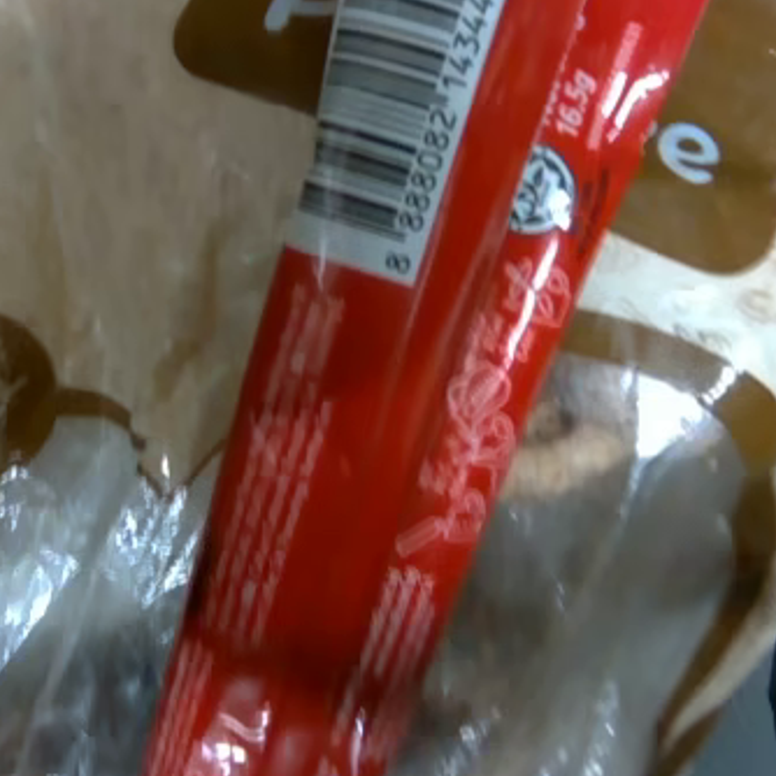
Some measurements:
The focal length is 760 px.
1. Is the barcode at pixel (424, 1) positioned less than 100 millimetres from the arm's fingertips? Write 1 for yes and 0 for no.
1
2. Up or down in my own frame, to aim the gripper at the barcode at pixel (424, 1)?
up
